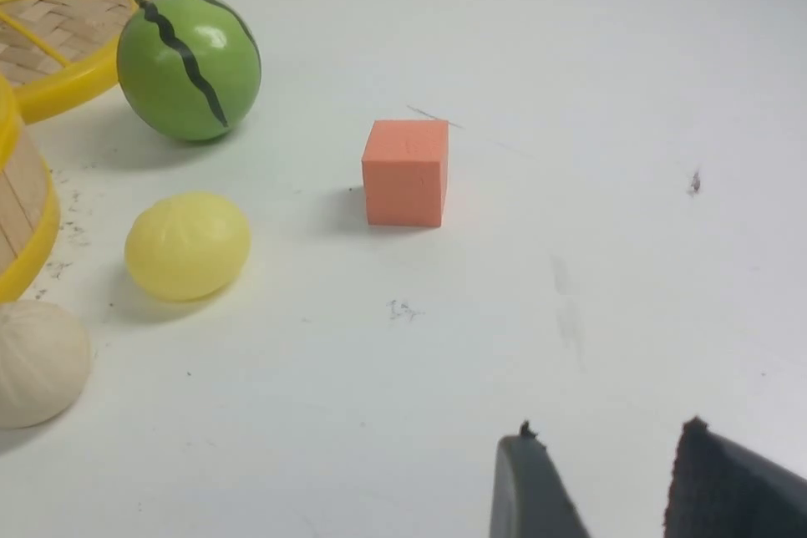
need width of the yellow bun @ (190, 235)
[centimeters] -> about 5.2 cm
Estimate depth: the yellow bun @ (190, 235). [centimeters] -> about 30.5 cm
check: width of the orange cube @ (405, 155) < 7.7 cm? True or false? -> true
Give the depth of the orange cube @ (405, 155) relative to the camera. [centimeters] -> about 31.7 cm
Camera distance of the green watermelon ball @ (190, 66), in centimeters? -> about 36.7 cm
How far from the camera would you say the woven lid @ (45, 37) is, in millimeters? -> about 488 mm
